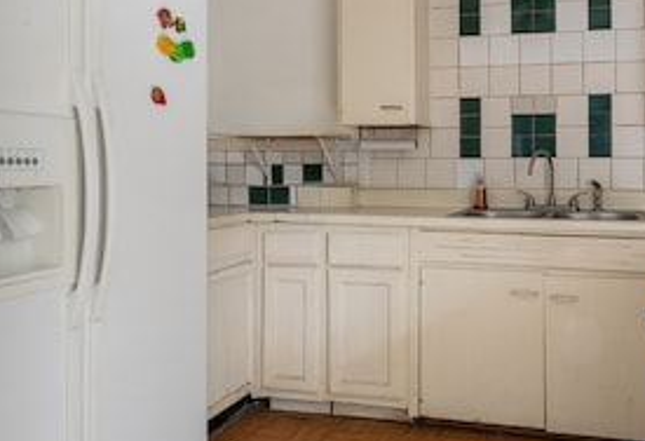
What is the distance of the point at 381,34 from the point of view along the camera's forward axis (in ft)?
8.69

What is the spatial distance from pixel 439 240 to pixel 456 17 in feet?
3.82

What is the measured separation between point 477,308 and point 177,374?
1.12 metres

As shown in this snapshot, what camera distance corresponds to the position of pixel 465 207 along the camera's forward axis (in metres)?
2.80

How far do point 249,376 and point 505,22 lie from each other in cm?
199

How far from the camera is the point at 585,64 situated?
253cm

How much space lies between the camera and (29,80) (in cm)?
136

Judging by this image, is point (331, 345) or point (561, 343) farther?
point (331, 345)

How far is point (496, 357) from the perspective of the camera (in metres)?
2.31

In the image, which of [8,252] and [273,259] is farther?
[273,259]

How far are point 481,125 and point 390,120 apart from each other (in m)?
0.47

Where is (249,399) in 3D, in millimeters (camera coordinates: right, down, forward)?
(-277, 785, 2864)

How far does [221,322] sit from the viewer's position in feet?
8.42

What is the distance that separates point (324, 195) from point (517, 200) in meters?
0.95

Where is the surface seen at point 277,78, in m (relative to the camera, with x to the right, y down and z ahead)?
(-0.20, -0.76, 3.20)

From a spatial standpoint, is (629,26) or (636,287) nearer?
(636,287)

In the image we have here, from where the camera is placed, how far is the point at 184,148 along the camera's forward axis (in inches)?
70.6

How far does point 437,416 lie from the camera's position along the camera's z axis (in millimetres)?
2435

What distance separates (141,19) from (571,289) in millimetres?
1691

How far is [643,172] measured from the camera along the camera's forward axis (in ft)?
8.06

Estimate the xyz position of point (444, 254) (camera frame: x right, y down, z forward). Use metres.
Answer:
(0.51, 0.13, 2.37)

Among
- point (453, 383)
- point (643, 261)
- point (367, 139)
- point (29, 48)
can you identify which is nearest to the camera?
point (29, 48)

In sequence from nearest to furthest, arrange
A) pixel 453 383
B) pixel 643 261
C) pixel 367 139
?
pixel 643 261
pixel 453 383
pixel 367 139
